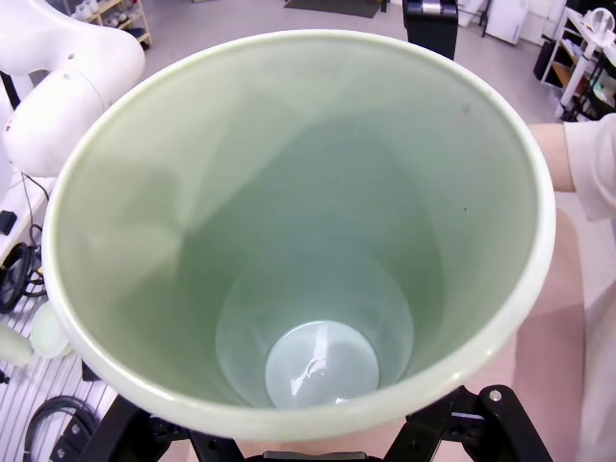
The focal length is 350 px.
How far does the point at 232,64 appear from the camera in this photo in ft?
0.34

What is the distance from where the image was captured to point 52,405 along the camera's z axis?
0.46 meters

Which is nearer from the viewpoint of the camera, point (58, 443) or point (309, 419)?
point (309, 419)

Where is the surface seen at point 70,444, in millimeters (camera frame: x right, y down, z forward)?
(-417, 354, 422)

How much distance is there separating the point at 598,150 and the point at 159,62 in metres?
2.90

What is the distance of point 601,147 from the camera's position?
0.925 ft

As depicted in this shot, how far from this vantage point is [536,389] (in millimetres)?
353

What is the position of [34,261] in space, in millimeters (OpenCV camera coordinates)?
(-596, 48, 578)

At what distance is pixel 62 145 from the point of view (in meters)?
0.35

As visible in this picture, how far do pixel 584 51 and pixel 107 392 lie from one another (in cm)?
283.9

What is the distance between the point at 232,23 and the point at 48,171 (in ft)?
9.83

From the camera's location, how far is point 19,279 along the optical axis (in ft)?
1.79

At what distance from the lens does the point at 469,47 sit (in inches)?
96.93

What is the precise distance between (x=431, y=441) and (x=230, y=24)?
335.5 centimetres

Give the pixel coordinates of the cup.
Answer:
[308, 242]

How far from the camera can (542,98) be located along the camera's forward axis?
6.953ft

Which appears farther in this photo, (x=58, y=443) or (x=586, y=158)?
(x=58, y=443)

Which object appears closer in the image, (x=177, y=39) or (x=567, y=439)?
(x=567, y=439)
